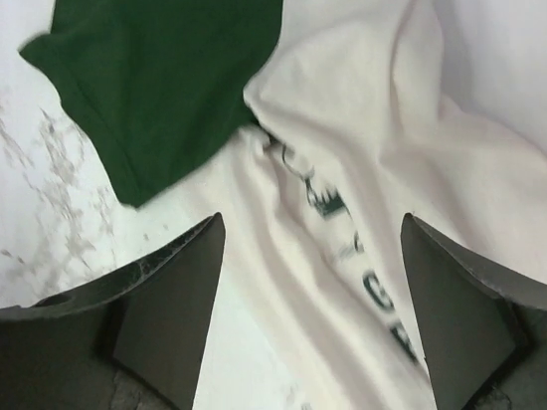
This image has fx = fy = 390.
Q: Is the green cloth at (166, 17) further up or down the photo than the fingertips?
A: Up.
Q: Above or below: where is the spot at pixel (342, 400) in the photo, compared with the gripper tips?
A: Below.
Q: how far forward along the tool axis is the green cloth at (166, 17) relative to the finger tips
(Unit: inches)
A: 8.1 in.
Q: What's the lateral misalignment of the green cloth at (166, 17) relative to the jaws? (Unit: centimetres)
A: Left: 11.3 cm.
